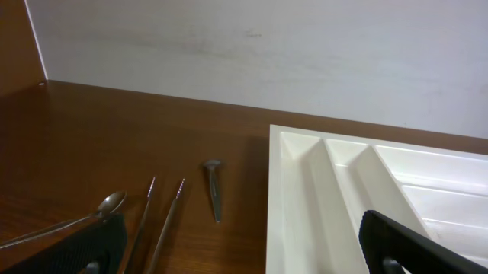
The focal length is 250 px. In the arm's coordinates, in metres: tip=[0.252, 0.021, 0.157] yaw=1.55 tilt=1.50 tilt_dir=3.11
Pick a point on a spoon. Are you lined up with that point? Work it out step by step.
Spoon: pixel (112, 202)
Going straight down, the gripper lands: below the image
Gap right in the image ~ -0.147 m
Gap up in the image ~ 0.160 m
Image right, in the arm's axes = (cos(yaw), sin(yaw)) = (cos(1.55), sin(1.55)) = (0.021, 1.000)
Image up, in the arm's axes = (-sin(yaw), cos(yaw)) = (-1.000, 0.021)
Move = gap right * image right + gap up * image up = -0.147 * (0.021, 1.000) + 0.160 * (-1.000, 0.021) = (-0.163, -0.144) m
New position = tip + move = (0.252, 0.021) + (-0.163, -0.144) = (0.089, -0.123) m
Distance to move = sqrt((-0.163)**2 + (-0.144)**2) = 0.217 m
Lined up (within 0.02 m)? 0.217 >= 0.02, so no
